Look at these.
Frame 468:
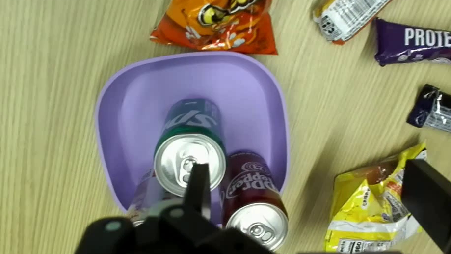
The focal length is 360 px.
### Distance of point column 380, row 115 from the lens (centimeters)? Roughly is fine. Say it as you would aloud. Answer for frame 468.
Thirty-eight centimetres.

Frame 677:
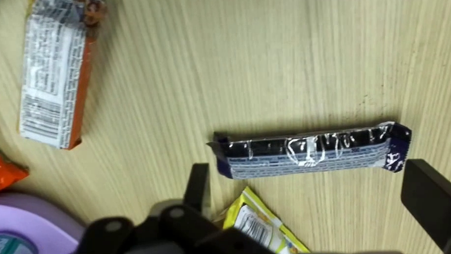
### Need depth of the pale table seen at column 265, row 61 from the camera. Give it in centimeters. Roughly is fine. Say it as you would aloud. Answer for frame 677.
Twenty-seven centimetres.

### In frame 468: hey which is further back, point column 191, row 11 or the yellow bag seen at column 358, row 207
The yellow bag seen at column 358, row 207.

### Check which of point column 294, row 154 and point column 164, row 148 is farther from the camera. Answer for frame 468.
Point column 294, row 154.

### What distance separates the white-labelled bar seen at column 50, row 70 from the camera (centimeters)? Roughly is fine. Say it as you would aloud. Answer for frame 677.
Twenty-five centimetres.

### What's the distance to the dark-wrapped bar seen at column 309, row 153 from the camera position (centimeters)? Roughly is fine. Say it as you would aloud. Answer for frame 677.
Twenty-eight centimetres.

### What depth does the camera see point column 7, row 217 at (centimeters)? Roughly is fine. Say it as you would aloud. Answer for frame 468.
Forty centimetres.

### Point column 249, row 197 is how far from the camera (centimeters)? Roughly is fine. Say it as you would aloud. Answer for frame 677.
Thirty-two centimetres.

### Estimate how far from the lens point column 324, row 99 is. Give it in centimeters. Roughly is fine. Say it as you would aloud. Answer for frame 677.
Twenty-eight centimetres.

